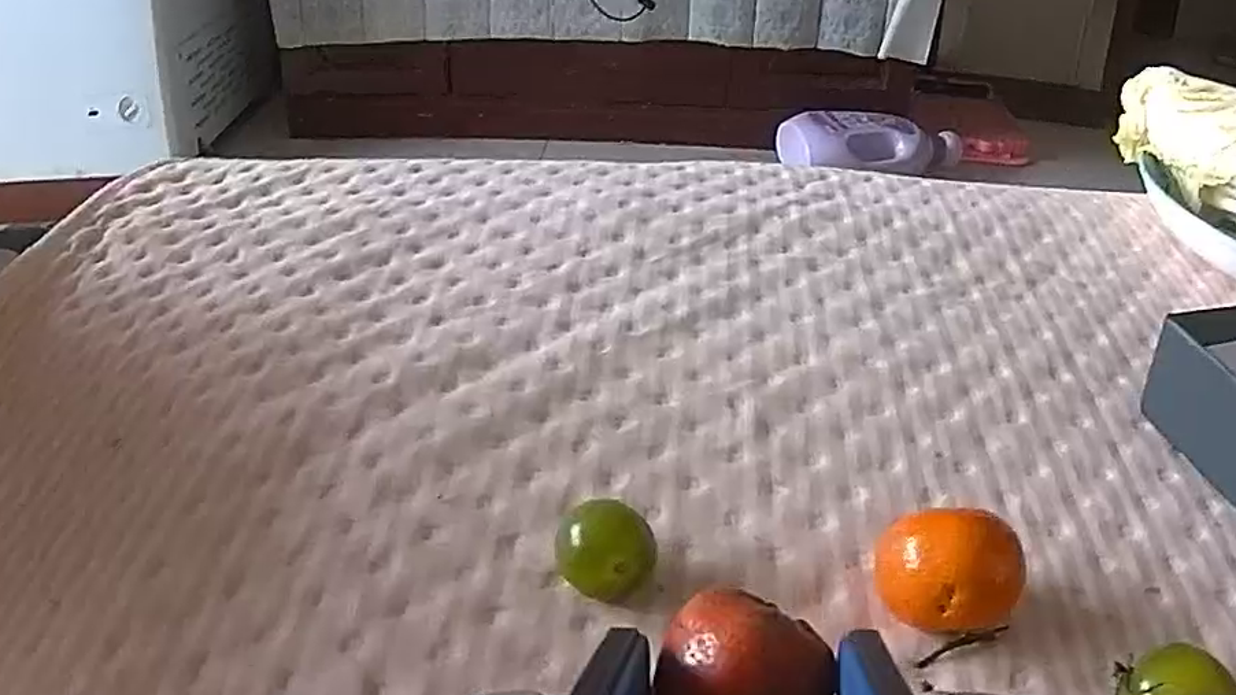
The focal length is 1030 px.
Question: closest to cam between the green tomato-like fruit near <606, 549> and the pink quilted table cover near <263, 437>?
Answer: The green tomato-like fruit.

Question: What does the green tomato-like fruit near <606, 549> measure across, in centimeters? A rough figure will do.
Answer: Approximately 3cm.

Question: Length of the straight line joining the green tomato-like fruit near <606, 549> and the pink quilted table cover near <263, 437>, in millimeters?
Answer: Approximately 137mm.

